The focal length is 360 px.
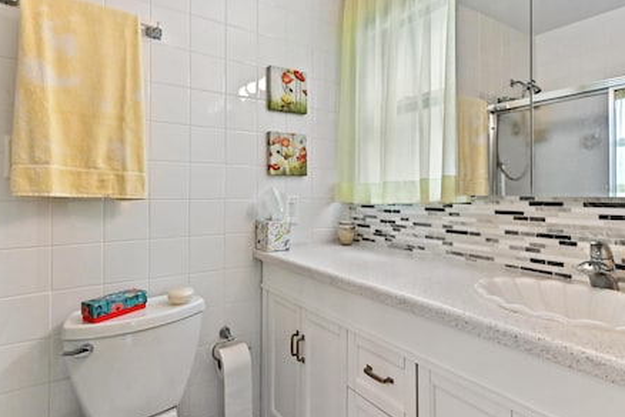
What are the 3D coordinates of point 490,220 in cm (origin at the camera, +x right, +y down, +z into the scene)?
(67, 4, 139)

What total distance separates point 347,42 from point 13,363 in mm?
1959

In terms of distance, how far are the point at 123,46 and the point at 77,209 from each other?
61 centimetres

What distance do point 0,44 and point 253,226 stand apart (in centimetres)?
111

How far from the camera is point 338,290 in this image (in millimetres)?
1244

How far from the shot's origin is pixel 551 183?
3.90 ft

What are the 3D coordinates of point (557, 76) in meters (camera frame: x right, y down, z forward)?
(0.78, -0.42, 1.17)

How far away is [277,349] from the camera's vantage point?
160 centimetres

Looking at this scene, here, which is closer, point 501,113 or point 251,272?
point 501,113

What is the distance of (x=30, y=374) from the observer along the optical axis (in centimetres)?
124

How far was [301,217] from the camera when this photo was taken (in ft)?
6.11

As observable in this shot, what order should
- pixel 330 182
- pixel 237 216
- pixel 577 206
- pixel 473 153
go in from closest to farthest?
pixel 577 206, pixel 473 153, pixel 237 216, pixel 330 182

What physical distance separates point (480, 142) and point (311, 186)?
0.83m

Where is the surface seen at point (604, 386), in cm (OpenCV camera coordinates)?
(50, 31, 64)

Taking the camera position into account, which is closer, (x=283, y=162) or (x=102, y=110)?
(x=102, y=110)

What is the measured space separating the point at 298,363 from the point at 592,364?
1.03m

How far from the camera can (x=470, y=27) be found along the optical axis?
1386 mm

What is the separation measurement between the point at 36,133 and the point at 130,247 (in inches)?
19.9

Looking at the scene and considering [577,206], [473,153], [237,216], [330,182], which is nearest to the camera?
[577,206]

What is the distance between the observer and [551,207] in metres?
1.21

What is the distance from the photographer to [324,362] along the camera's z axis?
51.7 inches

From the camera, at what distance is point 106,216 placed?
1357 mm

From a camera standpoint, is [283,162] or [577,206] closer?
[577,206]
